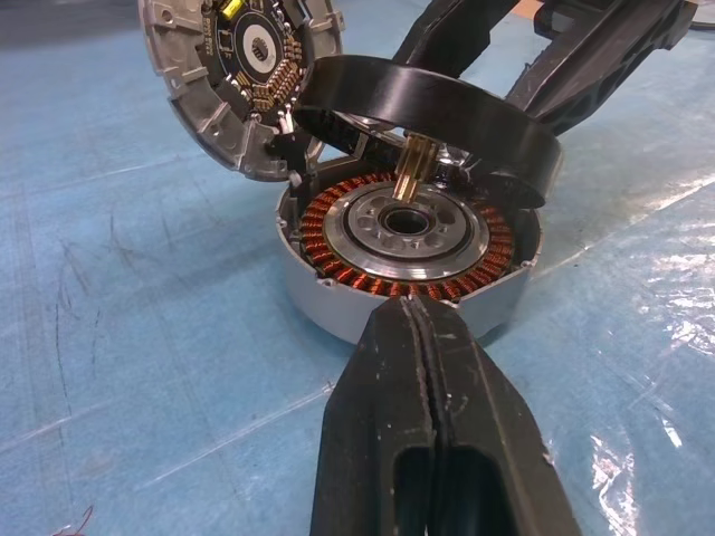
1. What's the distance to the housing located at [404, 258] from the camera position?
5.7 in
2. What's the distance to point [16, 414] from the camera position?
5.3 in
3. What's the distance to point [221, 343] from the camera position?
6.2 in
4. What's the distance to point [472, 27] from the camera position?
5.7 in
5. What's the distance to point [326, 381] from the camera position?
5.8 in
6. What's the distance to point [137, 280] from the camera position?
7.0 in
